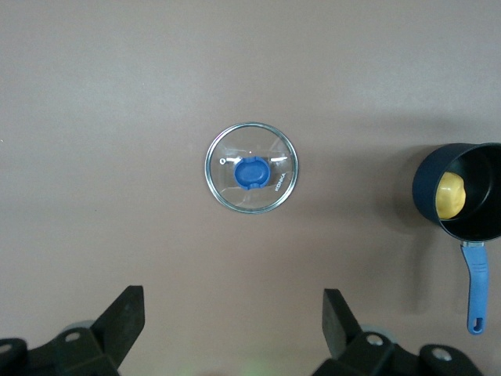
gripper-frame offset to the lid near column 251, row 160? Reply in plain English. Approximately 7 mm to the right, 82 mm up and 364 mm forward.
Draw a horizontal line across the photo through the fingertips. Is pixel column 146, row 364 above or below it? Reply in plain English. In the photo, pixel column 146, row 364 is below the fingertips.
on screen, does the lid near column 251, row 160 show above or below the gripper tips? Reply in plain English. The lid near column 251, row 160 appears above the gripper tips in the picture.
